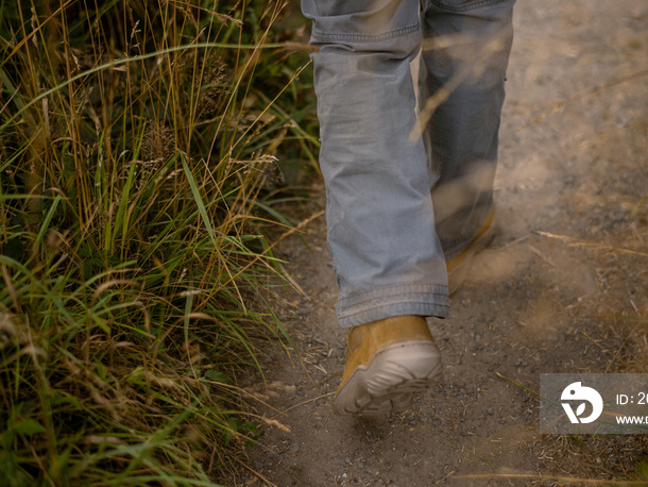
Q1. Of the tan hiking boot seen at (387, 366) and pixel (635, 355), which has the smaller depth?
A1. It looks like the tan hiking boot seen at (387, 366) is nearer.

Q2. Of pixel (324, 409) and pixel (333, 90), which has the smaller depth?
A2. It looks like pixel (333, 90) is nearer.

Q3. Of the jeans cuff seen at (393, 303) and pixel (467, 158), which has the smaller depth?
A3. It looks like the jeans cuff seen at (393, 303) is nearer.

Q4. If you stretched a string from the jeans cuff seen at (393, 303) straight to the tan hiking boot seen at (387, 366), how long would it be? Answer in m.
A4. roughly 0.10 m

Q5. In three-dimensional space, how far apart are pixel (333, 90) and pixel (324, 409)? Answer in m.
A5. Just about 0.59 m.

